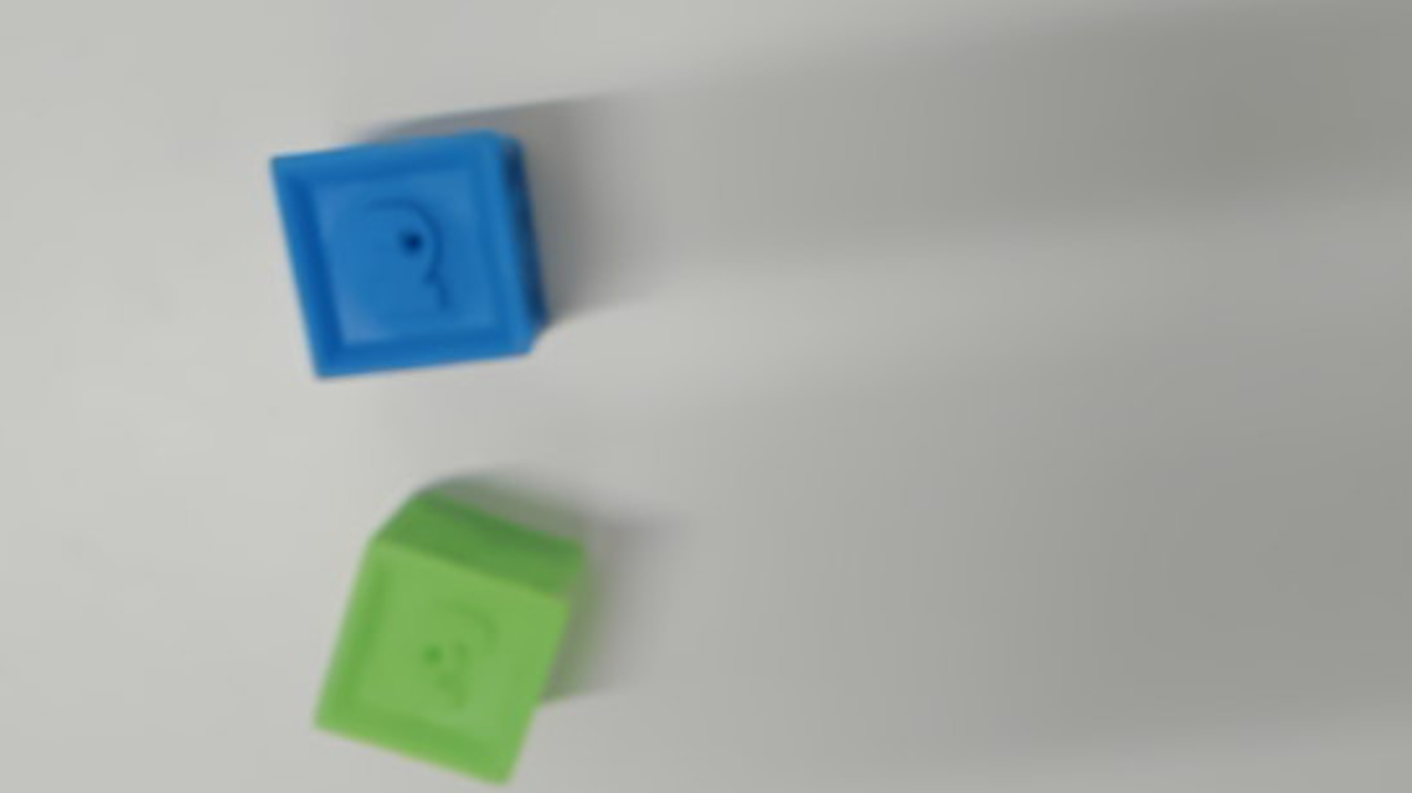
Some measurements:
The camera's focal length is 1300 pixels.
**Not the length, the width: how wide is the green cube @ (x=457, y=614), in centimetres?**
The width of the green cube @ (x=457, y=614) is 5.4 centimetres.

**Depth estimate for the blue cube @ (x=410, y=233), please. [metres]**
Measured from the camera, the blue cube @ (x=410, y=233) is 0.318 metres away.

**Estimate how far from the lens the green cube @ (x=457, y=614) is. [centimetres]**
The green cube @ (x=457, y=614) appears at a camera distance of 33.9 centimetres.

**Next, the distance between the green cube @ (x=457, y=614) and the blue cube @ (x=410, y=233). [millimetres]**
Measured point to point, the green cube @ (x=457, y=614) and the blue cube @ (x=410, y=233) are 97 millimetres apart.

